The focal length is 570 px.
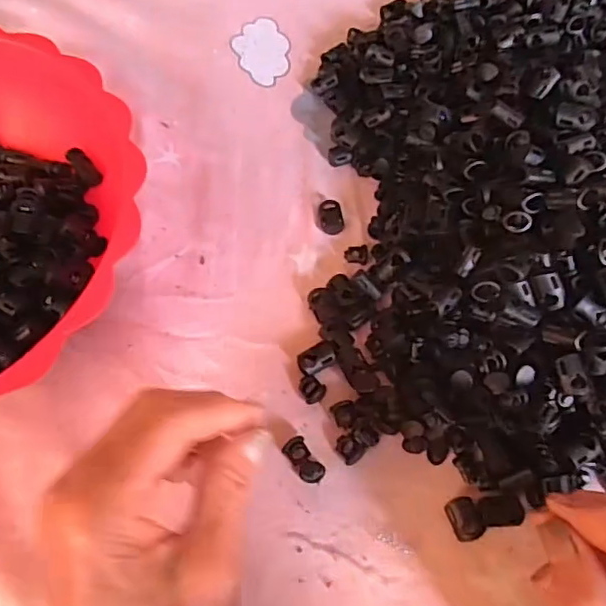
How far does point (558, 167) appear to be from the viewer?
30.1 centimetres

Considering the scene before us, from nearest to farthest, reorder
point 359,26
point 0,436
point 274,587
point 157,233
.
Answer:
1. point 274,587
2. point 0,436
3. point 157,233
4. point 359,26

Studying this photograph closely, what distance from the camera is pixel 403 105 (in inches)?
14.37

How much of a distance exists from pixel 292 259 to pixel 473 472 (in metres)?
0.15

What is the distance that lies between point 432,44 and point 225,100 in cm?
14.6

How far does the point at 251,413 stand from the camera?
24.2 centimetres

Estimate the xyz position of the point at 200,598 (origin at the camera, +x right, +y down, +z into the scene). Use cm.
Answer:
(-3.6, 10.2, 20.0)

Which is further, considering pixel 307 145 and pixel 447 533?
pixel 307 145

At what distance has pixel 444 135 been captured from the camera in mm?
341

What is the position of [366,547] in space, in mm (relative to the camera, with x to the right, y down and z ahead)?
(30, 117, 278)

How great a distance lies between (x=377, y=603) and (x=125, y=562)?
5.20 inches

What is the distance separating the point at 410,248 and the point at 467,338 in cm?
6.7

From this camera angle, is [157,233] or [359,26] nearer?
[157,233]

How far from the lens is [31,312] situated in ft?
0.93

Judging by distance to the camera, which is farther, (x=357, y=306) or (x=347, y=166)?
(x=347, y=166)

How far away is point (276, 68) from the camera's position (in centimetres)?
41.4

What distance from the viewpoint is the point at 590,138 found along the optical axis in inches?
11.80

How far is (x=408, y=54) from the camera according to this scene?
1.264 ft

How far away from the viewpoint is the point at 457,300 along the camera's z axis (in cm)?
30.1

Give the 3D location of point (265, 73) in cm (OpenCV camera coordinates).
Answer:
(-2.7, -16.6, 41.1)

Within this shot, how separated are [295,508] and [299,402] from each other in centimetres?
5.4

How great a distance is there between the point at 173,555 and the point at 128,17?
39.1cm

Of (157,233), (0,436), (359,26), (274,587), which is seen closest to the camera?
(274,587)
